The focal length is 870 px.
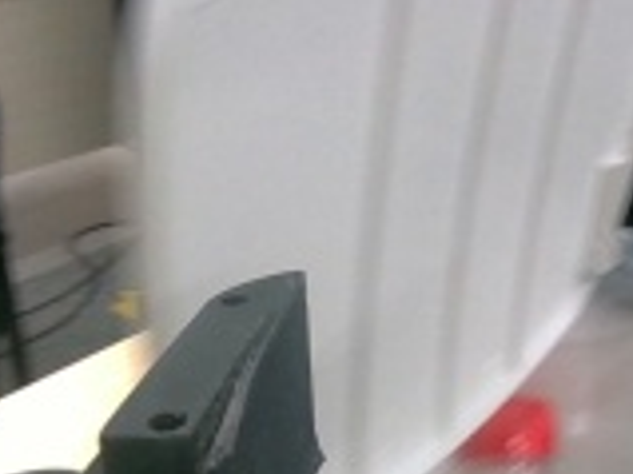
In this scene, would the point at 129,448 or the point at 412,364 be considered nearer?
the point at 129,448

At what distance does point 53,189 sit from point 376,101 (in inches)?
76.98

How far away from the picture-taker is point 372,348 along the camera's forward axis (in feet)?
0.55

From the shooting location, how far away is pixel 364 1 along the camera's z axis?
0.418ft

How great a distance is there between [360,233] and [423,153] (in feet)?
0.07

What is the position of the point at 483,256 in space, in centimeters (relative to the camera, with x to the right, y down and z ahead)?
(3.8, 0.5, 19.4)

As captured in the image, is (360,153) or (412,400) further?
(412,400)

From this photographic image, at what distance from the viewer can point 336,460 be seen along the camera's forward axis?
0.568 ft

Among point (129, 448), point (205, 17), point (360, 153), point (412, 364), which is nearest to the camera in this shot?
point (129, 448)

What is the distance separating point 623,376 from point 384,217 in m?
0.15

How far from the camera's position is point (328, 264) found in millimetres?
145

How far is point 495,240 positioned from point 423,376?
0.115ft

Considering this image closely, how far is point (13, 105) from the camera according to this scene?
1784 mm

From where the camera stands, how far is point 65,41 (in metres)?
1.82

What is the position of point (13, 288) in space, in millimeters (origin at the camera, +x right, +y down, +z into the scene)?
(-367, 67, 1151)

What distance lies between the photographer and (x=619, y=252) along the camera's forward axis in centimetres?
24.6

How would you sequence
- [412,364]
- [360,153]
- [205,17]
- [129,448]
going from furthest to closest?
[412,364]
[360,153]
[205,17]
[129,448]

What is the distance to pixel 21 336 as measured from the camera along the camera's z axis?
1169mm

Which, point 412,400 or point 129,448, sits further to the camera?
point 412,400

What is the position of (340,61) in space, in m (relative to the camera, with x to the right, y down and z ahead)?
(0.004, -0.025, 0.128)

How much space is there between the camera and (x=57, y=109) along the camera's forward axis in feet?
6.10

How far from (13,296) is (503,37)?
1069 mm

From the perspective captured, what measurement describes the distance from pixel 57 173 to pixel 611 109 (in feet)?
6.19
